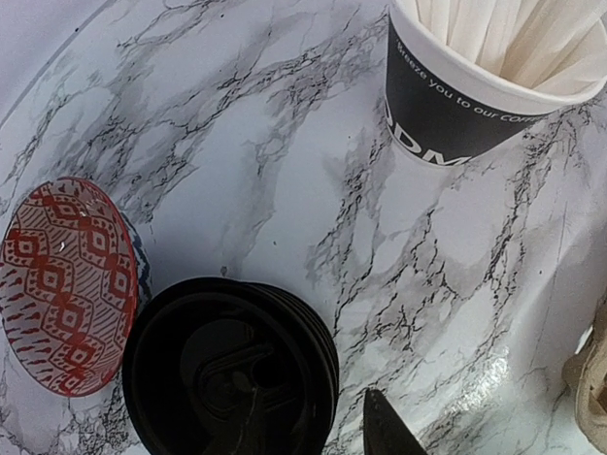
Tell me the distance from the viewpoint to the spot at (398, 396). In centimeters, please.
16.4 cm

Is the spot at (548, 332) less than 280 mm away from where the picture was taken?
yes

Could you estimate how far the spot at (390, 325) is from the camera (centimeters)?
17.0 cm

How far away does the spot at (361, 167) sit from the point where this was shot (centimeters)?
18.4 cm

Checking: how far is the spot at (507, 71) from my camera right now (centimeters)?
11.7 cm

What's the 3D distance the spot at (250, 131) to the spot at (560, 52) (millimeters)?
170 mm

